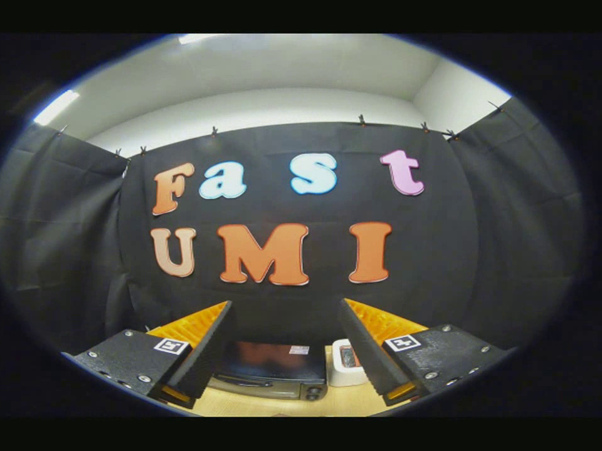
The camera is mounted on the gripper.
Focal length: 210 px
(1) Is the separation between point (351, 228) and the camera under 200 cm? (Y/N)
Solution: Y
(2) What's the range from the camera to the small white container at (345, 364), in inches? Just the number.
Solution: 20.4
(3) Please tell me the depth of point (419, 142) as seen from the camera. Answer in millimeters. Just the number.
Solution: 810
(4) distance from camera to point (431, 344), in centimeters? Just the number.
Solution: 6.2
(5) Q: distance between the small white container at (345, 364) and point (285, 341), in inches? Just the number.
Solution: 10.7
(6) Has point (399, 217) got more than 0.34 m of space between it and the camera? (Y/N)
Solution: Y
